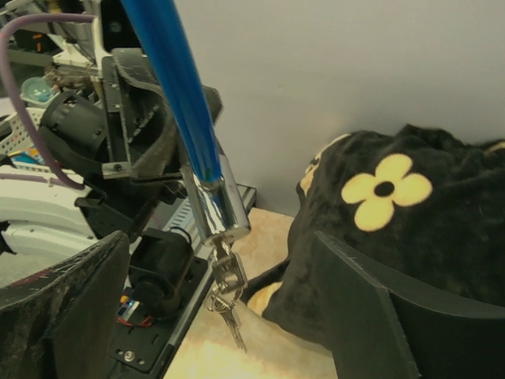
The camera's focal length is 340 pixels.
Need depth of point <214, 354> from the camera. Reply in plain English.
Close to 47.4 centimeters.
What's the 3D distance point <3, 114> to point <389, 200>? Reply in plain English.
Estimated: 244.7 centimeters.
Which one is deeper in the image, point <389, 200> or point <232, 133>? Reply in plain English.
I think point <232, 133>.
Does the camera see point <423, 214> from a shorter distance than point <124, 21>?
No
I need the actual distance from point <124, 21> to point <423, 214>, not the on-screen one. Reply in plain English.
I get 35.9 centimeters.
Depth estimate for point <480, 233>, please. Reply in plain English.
37.4 centimeters or so.
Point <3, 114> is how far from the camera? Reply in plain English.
Approximately 206.0 centimeters.
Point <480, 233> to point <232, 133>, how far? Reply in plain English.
My estimate is 44.0 centimeters.
